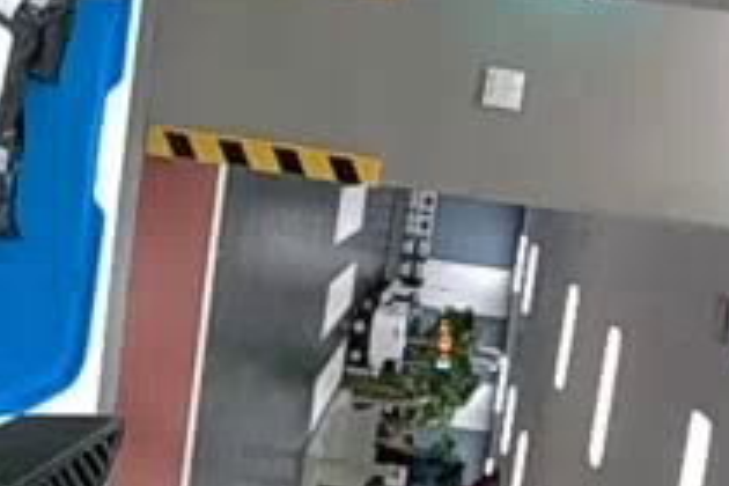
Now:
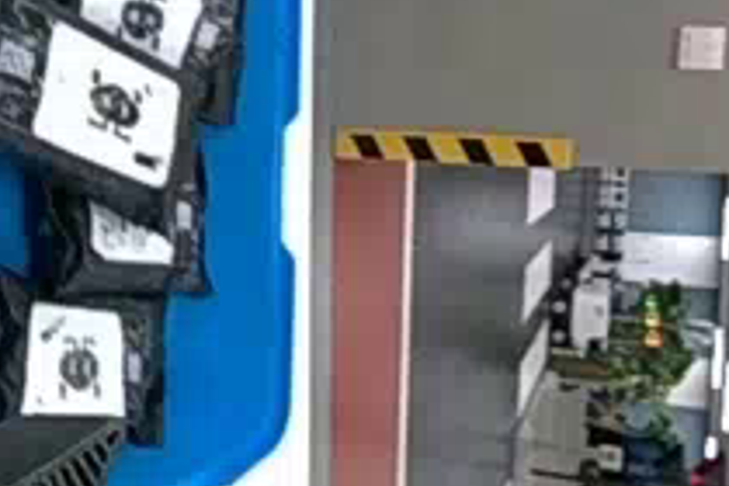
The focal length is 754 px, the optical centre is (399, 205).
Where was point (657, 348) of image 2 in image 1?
[447, 371]
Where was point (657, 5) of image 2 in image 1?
[467, 43]
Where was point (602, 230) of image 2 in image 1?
[406, 256]
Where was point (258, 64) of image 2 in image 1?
[86, 34]
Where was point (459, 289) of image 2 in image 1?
[261, 303]
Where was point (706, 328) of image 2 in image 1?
[493, 355]
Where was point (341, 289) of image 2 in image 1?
[139, 289]
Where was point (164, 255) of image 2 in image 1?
out of view
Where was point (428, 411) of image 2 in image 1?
[219, 421]
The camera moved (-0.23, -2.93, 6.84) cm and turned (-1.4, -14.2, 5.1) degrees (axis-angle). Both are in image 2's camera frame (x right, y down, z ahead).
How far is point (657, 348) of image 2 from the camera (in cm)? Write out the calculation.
In image 1: (447, 371)
Lens distortion: small
With the camera's turn undone = (447, 371) rotated by (1.4, 14.2, -5.1) degrees = (656, 346)
Shift in y = 346 − 348 = -2 px, too small to triangulate
Depth ≈ 940.1 cm
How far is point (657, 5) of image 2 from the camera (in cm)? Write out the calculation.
In image 1: (467, 43)
Lens distortion: small
With the camera's turn undone = (467, 43) rotated by (1.4, 14.2, -5.1) degrees = (648, 0)
Shift in x = 648 − 657 = -9 px, too small to triangulate
Depth ≈ 222.9 cm
